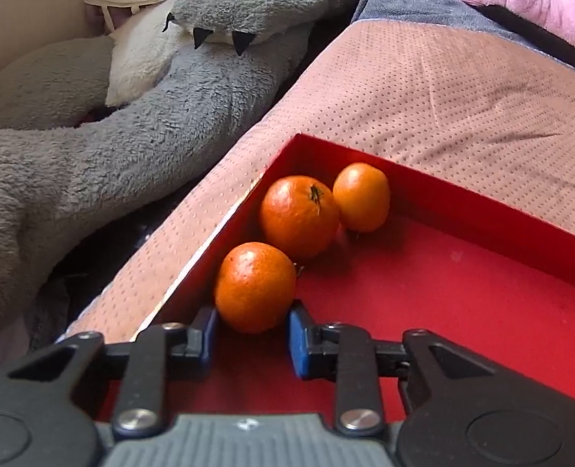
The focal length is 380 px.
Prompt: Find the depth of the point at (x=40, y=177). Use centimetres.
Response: 46.9

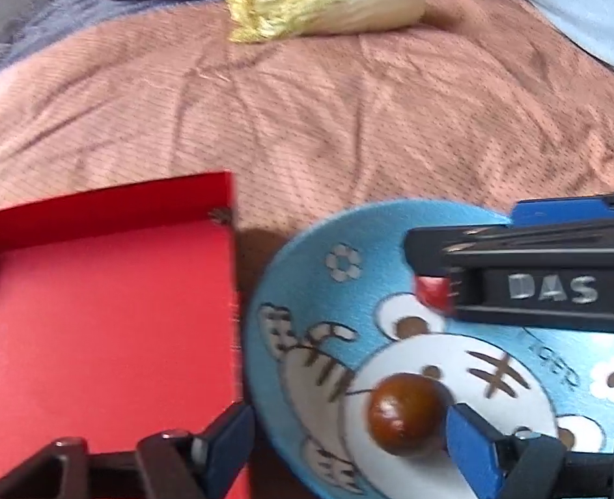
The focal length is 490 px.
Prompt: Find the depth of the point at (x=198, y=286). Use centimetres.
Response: 26.0

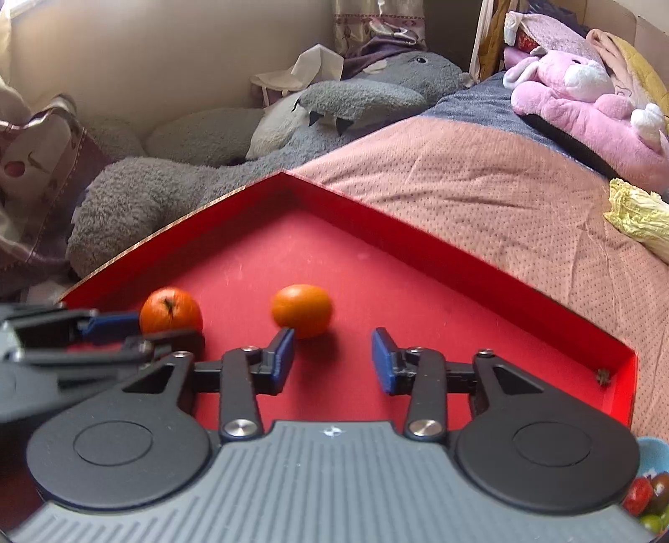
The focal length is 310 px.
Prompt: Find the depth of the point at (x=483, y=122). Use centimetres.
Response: 45.9

